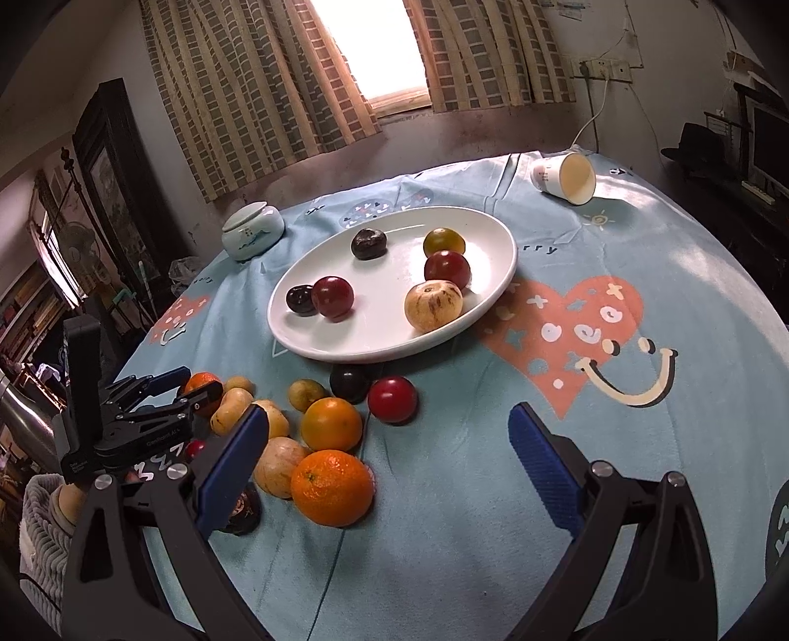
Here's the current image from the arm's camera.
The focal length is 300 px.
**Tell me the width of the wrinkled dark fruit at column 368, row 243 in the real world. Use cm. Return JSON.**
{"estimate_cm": 4.3}

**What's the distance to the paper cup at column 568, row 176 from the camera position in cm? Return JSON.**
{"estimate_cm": 31.2}

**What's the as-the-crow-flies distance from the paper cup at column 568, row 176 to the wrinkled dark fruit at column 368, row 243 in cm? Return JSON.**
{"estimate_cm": 27.8}

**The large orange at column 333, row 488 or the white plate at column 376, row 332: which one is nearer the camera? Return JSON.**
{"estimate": "large orange"}

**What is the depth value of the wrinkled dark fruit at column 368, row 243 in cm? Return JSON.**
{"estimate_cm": 35.7}

